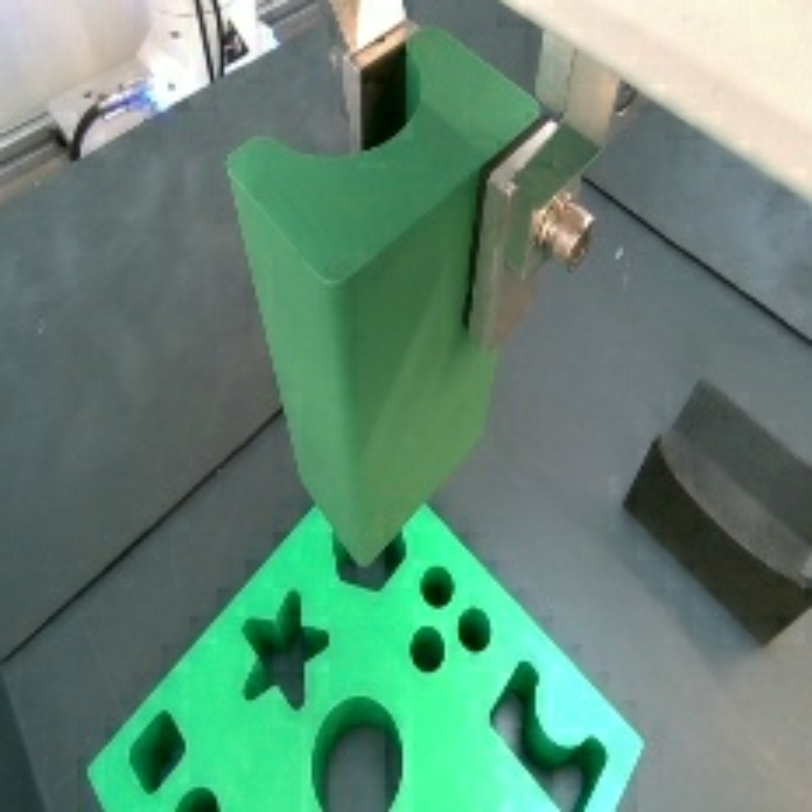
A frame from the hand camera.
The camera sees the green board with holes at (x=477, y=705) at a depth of 33 centimeters.
